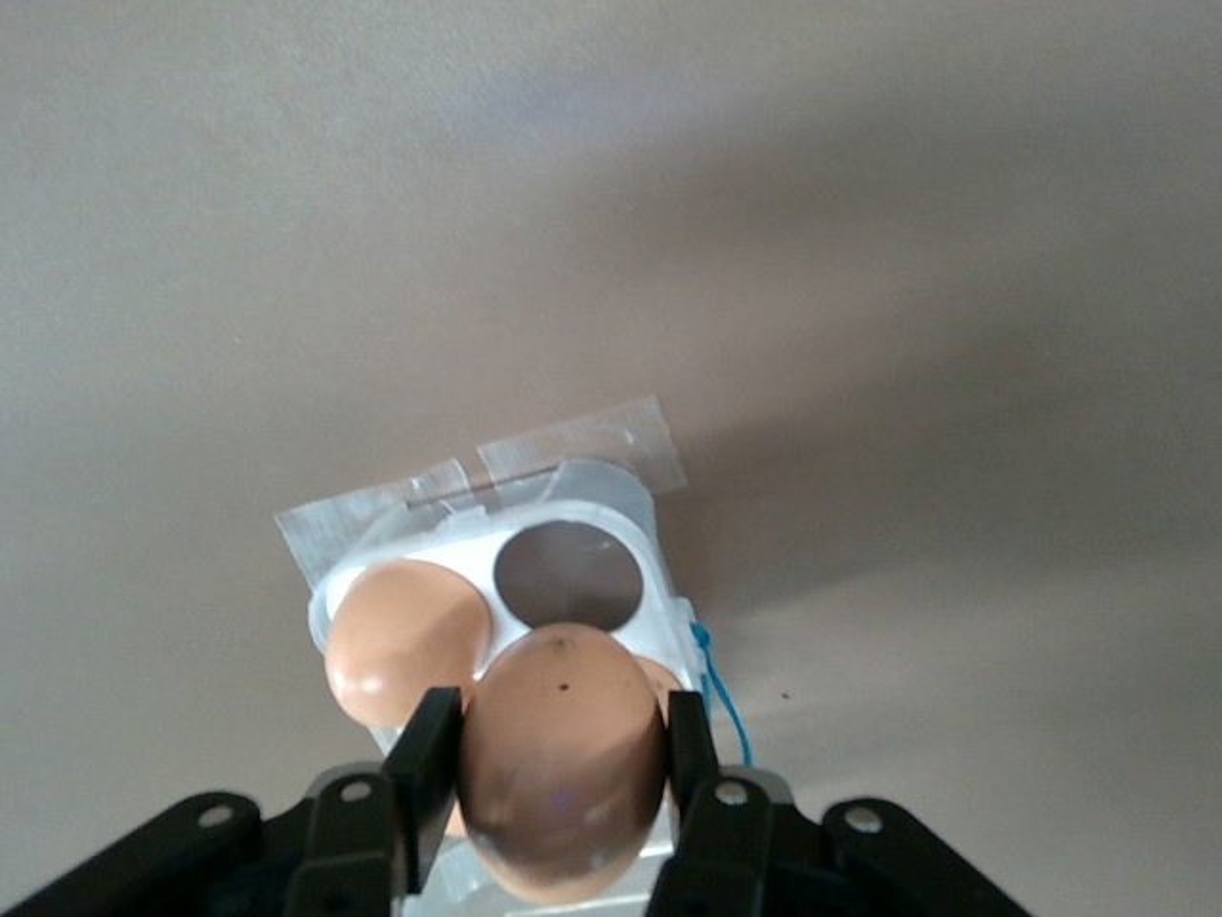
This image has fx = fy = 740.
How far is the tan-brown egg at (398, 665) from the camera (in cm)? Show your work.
True size ≈ 4.5 cm
Edge pixels: (379, 725), (433, 564)
Size in the image = sqrt((433 - 379)^2 + (725 - 564)^2) = 170 px
Depth = focal length * true size / size in the image = 740 * 4.5 / 170 = 19.6 cm
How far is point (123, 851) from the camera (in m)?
0.102
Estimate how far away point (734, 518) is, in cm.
22.7
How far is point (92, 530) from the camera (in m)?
0.247
